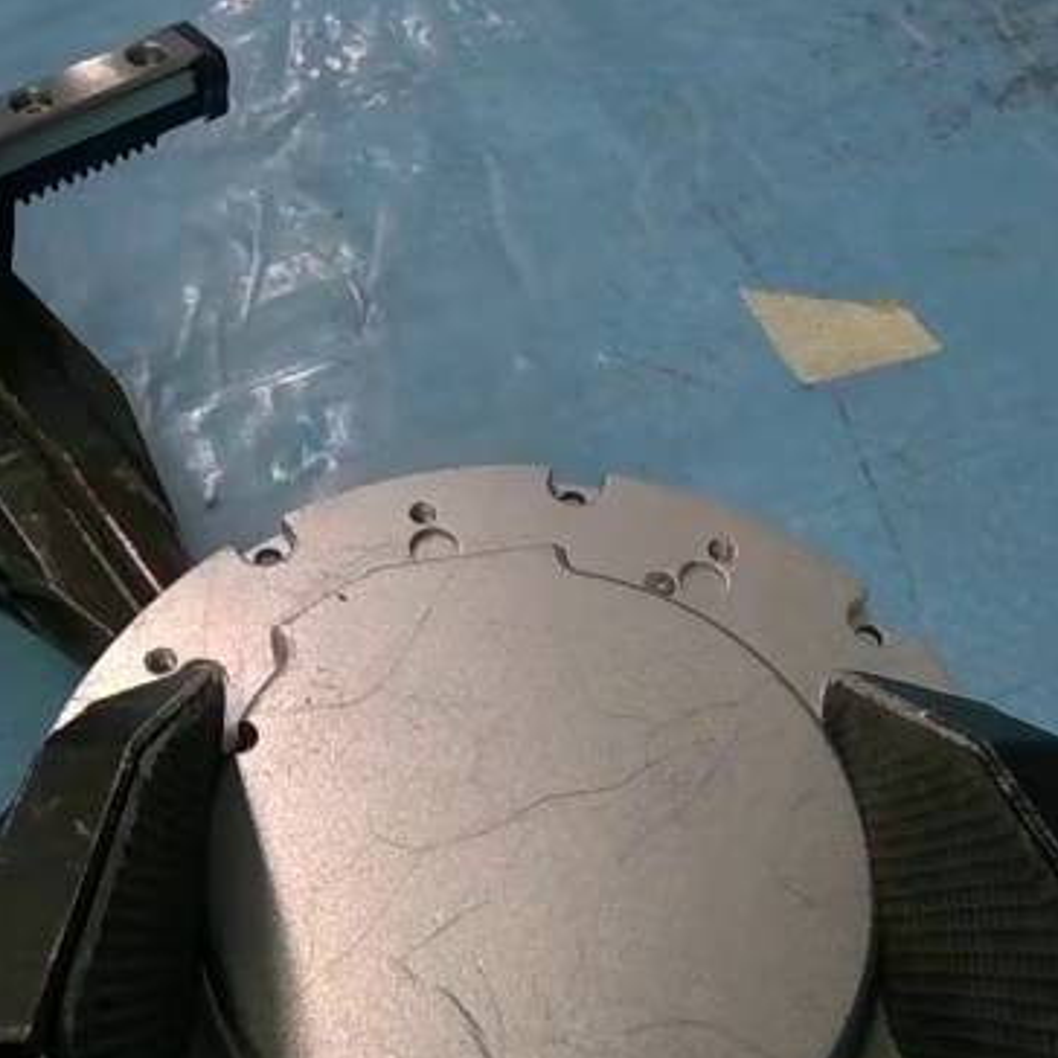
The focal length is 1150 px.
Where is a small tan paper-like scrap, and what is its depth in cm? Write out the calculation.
Position in the image: (829, 338)
Opposite edges: (767, 334), (938, 351)
Apparent size = sqrt((938 - 767)^2 + (351 - 334)^2) = 172 px
Real size: about 2.9 cm
Depth = focal length * real size / apparent size = 1150 * 2.9 / 172 = 19.4 cm
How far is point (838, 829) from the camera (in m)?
0.091
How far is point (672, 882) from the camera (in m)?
0.088
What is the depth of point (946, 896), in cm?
8.0
